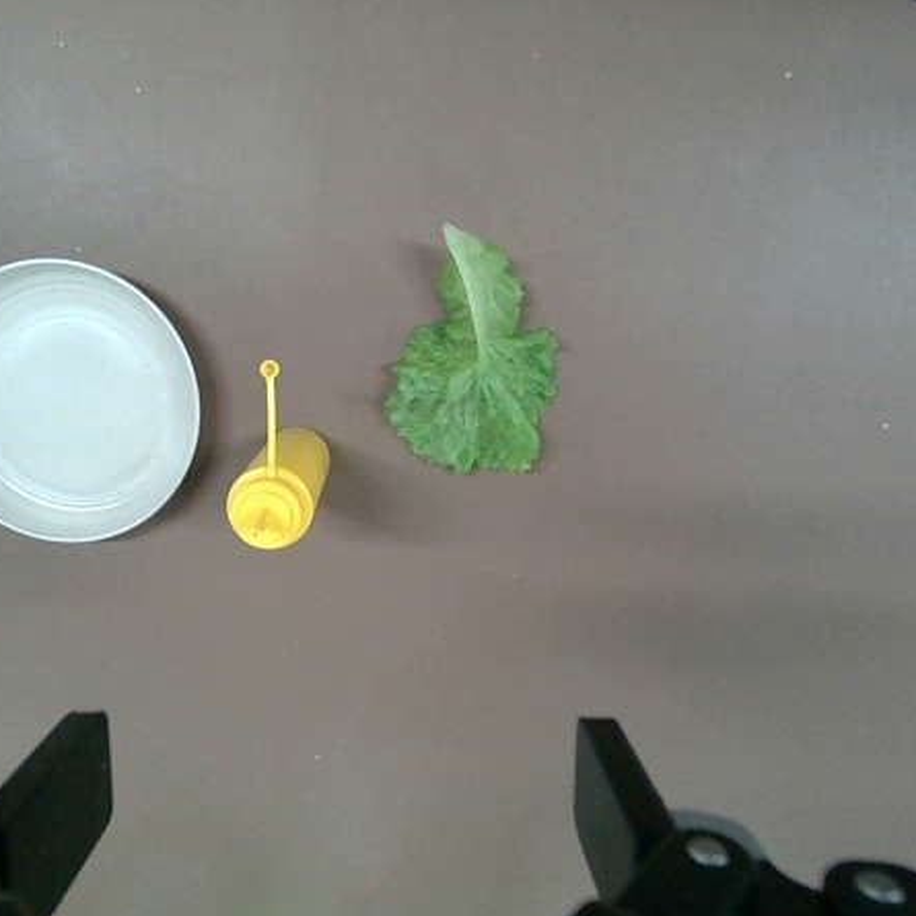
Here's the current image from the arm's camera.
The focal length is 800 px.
Increasing the gripper's distance from the leaf requires a lateral move to the left.
If the leaf were picked up and set down at the yellow squeeze bottle, it would have traveled across the image to the left.
